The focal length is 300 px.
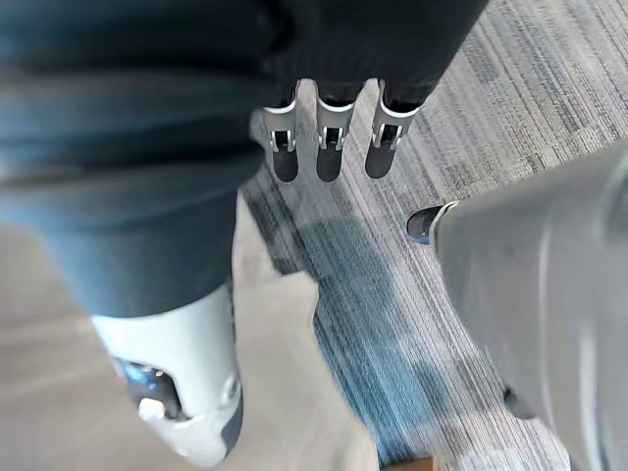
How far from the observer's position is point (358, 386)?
0.575 m

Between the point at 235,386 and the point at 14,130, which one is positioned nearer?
the point at 14,130

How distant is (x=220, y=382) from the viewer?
0.076 metres

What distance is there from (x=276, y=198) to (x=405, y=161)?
0.826ft

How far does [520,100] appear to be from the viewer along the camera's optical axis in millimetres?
468

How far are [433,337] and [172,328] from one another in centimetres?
55.6

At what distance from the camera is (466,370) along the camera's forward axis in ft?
1.717

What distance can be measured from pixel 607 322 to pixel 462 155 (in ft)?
1.455

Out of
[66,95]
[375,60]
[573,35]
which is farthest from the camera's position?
[573,35]

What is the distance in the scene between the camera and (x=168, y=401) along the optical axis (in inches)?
2.81

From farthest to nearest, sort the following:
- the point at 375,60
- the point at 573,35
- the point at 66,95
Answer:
the point at 573,35 > the point at 375,60 > the point at 66,95

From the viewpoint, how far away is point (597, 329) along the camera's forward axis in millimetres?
124

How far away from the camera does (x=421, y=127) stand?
511 mm

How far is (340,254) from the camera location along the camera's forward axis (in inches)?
22.28

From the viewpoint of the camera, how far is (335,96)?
0.401ft

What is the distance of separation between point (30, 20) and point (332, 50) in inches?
1.96

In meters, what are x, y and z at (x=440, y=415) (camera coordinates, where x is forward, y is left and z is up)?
(0.541, -0.245, -0.308)

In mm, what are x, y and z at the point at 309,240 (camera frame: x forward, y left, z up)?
(580, -7, 12)

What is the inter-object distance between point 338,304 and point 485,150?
0.368 metres

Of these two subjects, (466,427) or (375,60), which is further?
(466,427)

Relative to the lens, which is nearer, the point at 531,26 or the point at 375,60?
the point at 375,60

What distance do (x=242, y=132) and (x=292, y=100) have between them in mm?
72

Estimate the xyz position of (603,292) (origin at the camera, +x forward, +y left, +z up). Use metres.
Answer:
(0.121, -0.123, -0.019)
